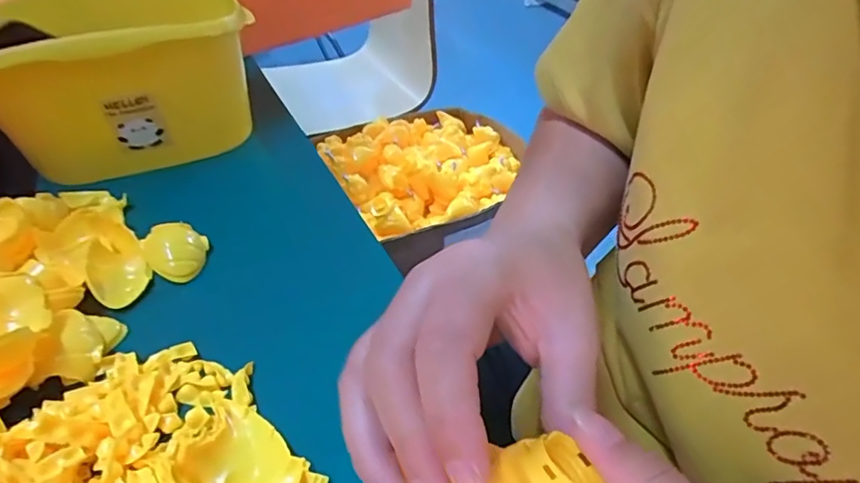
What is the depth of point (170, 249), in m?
0.343
